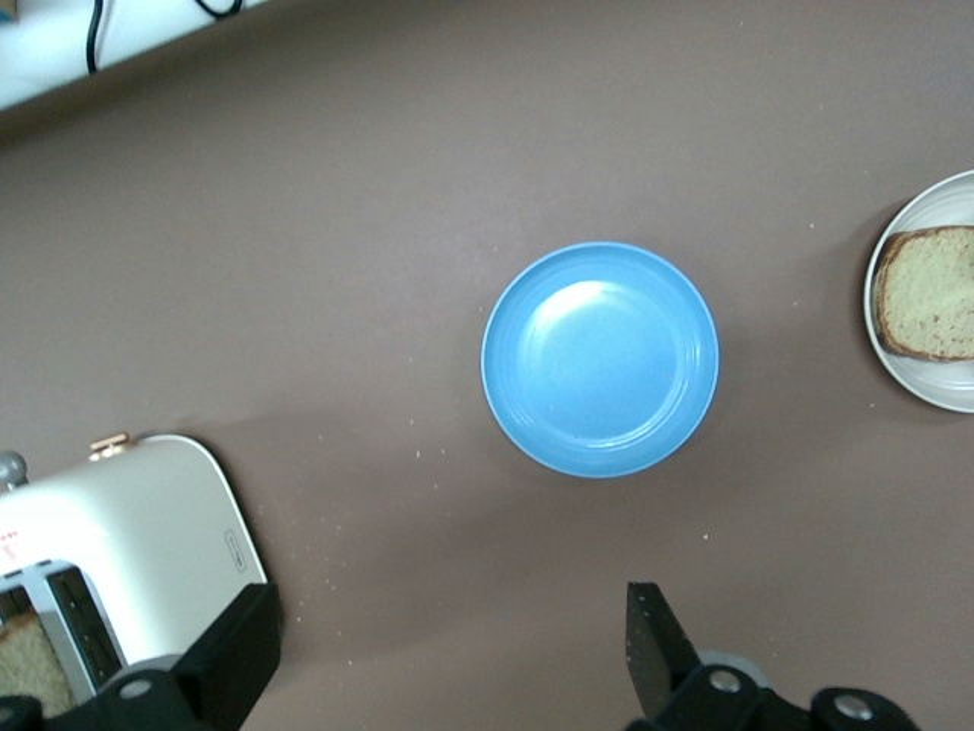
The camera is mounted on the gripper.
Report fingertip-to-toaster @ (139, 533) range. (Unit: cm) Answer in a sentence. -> The gap between the jaw tips and the toaster @ (139, 533) is about 34.4 centimeters.
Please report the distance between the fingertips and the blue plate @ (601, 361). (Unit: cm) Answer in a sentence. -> The gap from the gripper tips to the blue plate @ (601, 361) is around 36.8 centimeters.
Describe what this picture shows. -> A robot gripper is over a brownish-grey surface with an empty blue plate, a slice of bread on a white plate, and a pale toaster with bread in it.
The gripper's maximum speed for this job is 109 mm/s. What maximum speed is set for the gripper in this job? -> 109 mm/s
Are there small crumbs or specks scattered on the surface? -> Yes, small pale specks are scattered on it.
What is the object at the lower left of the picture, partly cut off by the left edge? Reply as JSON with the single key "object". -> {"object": "toaster"}
